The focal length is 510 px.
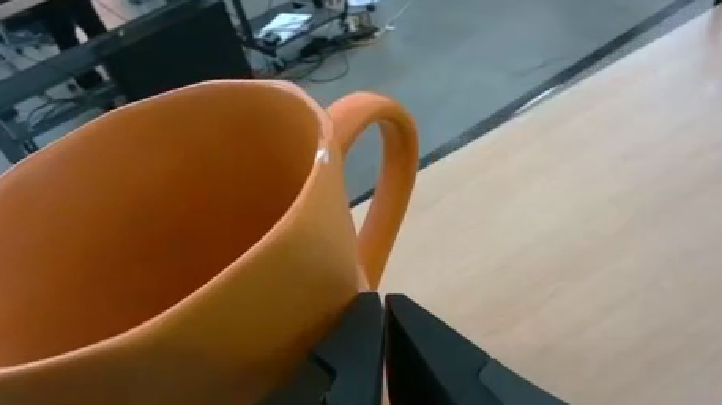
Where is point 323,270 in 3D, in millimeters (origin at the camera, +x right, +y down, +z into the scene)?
(-7, 12, 93)

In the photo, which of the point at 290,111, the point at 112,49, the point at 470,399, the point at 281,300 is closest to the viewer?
the point at 470,399

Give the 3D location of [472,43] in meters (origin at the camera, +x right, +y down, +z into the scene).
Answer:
(0.548, -0.789, 2.603)

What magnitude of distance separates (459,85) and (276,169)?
2.294 m

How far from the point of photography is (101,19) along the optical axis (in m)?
2.318

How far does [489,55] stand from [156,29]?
149.3cm

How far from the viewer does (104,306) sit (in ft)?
0.445

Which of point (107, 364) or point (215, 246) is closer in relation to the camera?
point (107, 364)

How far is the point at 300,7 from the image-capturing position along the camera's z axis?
10.832 ft

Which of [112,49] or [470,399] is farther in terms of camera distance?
[112,49]

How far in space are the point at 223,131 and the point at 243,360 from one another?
2.61 inches

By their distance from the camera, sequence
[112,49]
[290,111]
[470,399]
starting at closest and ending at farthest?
1. [470,399]
2. [290,111]
3. [112,49]

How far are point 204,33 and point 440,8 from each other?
4.743 feet

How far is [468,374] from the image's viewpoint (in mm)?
68

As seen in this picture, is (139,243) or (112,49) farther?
(112,49)

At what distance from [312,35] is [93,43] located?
1.292m

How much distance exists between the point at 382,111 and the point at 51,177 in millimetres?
85

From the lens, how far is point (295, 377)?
6.6 cm

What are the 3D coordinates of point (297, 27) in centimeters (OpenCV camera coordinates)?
(-38.4, -103.7, 306.5)

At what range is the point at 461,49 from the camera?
2573 mm

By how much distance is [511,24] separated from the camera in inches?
104.19

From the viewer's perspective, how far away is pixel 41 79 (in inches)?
83.24

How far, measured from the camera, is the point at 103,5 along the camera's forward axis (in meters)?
2.291
